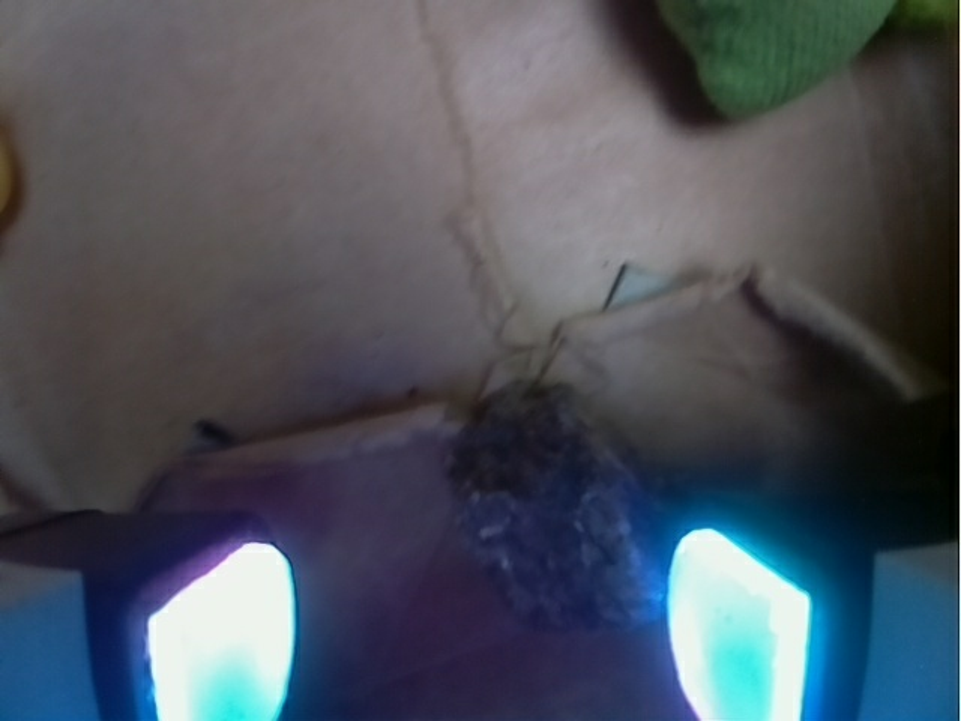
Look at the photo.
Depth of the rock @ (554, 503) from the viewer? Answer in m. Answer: 0.070 meters.
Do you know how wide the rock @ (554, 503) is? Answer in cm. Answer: Best guess: 2.6 centimeters.
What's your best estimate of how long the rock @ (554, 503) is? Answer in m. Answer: Roughly 0.039 meters.
